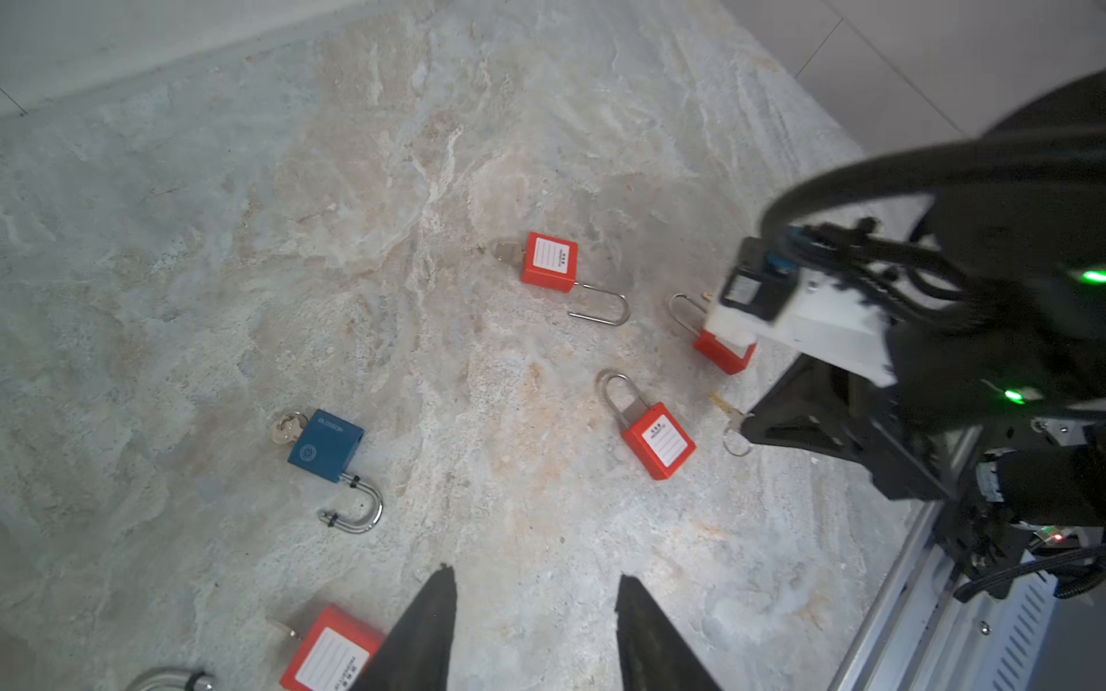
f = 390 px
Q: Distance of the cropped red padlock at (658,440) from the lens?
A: 30.8cm
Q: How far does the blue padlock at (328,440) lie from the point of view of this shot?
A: 26.5cm
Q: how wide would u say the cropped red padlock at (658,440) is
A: 4.2cm
